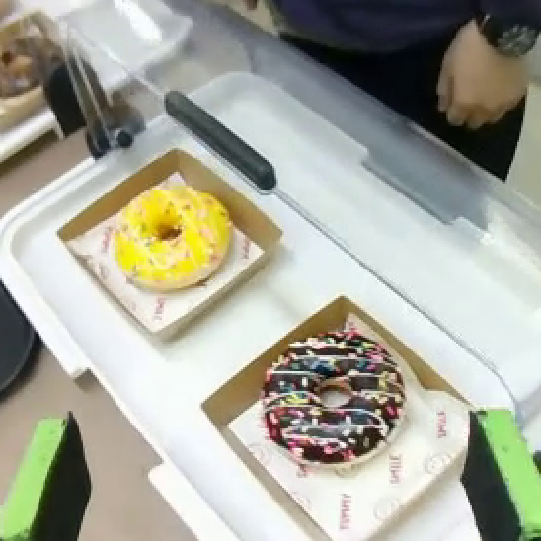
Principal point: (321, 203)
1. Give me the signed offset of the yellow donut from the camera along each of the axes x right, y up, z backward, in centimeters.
(-11.7, -2.6, -55.5)
